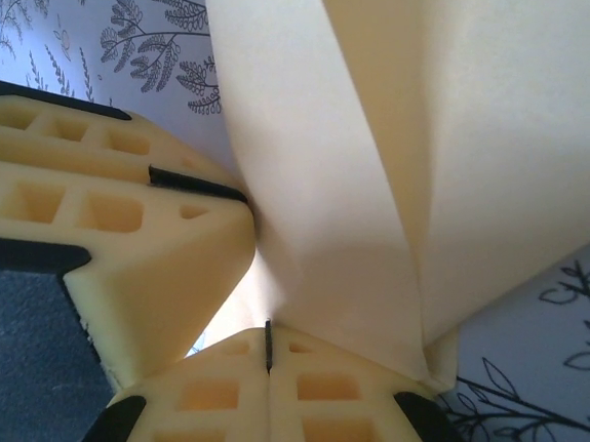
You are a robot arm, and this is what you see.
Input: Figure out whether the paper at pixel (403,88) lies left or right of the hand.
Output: right
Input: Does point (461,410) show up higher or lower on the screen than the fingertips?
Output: lower
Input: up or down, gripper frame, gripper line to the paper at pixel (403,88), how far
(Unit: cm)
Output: up: 6.2 centimetres
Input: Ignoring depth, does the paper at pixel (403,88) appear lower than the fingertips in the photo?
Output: no
